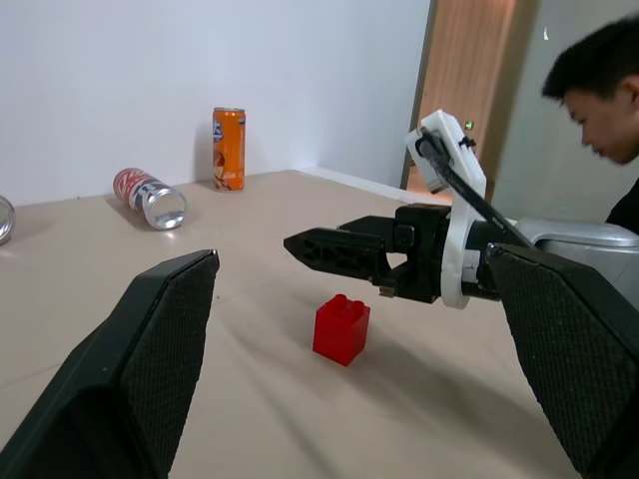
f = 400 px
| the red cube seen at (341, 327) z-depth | 290 mm. |
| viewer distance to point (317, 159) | 1025 mm. |
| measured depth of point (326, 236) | 263 mm. |
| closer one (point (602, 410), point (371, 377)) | Point (602, 410). |
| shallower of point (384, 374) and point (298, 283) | Point (384, 374). |
